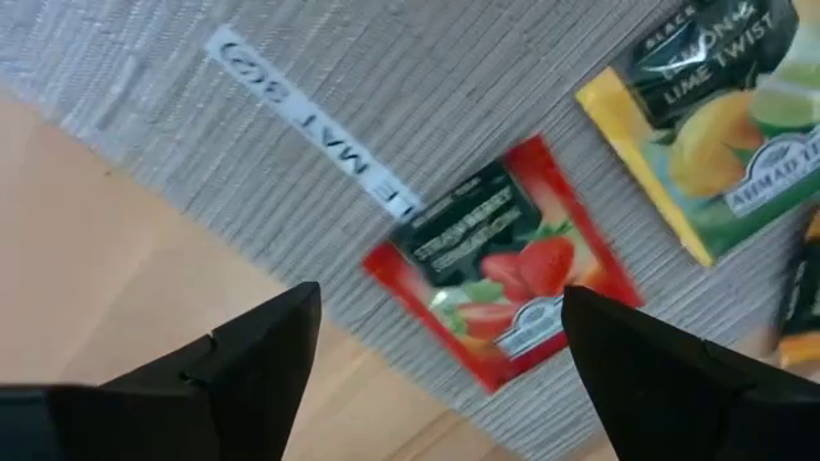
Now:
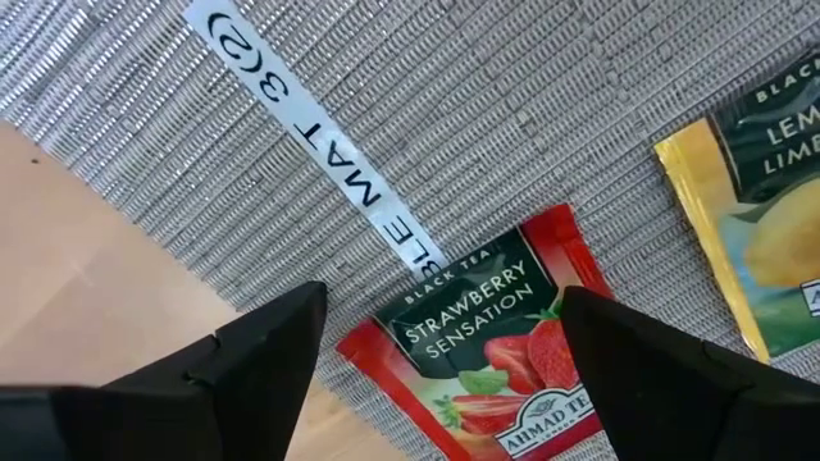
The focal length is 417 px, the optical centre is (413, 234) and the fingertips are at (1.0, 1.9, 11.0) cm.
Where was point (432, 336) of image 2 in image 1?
[436, 254]
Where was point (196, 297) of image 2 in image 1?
[237, 268]
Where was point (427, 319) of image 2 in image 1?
[431, 240]
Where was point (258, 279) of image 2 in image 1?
[282, 247]
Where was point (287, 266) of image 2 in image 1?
[302, 234]
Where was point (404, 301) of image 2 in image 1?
[410, 226]
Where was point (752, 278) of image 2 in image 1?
[681, 192]
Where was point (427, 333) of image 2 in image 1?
[431, 252]
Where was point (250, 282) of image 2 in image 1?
[276, 250]
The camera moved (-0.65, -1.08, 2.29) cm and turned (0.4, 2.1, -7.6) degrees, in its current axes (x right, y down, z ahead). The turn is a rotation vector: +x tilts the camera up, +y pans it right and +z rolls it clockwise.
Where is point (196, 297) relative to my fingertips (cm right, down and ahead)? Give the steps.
Same point in image 1: (237, 268)
Lens distortion: small
Without the rotation = (237, 268) rotated by (-0.4, -2.1, 7.6) degrees = (215, 247)
Disparity in y = 247 - 297 = -50 px
Pixels from centre = 247 - 234 = 13 px
Depth = (focal length * move down - pixels from centre * move ahead) / disparity = (417 * (-1.08) - 13 * 2.29) / (-50) = (-450.36 - 29.77) / (-50) = -480.13 / (-50) = 9.6 cm
Right of the camera = (x - centre x) * depth / focal length = (196 - 413) * 9.6 / 417 = -5.0 cm
Down from the camera = (y - centre y) * depth / focal length = (297 - 234) * 9.6 / 417 = 1.5 cm
Offset = (right, down, depth) - fingertips = (-5.0, 1.5, 9.6) - (1.0, 1.9, 11.0) = (-6.0, -0.4, -1.4) cm
Is that point where the fingertips would close? no
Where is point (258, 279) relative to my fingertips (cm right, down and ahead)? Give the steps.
Same point in image 1: (282, 247)
Lens distortion: small
Without the rotation = (282, 247) rotated by (-0.4, -2.1, 7.6) degrees = (264, 231)
Disparity in y = 231 - 279 = -48 px
Pixels from centre = 231 - 234 = -3 px
Depth = (focal length * move down - pixels from centre * move ahead) / disparity = (417 * (-1.08) - (-3) * 2.29) / (-48) = (-450.36 - (-6.87)) / (-48) = -443.49 / (-48) = 9.2 cm
Right of the camera = (x - centre x) * depth / focal length = (258 - 413) * 9.2 / 417 = -3.4 cm
Down from the camera = (y - centre y) * depth / focal length = (279 - 234) * 9.2 / 417 = 1.0 cm
Offset = (right, down, depth) - fingertips = (-3.4, 1.0, 9.2) - (1.0, 1.9, 11.0) = (-4.4, -0.9, -1.8) cm
Is that point where the fingertips would close? maybe
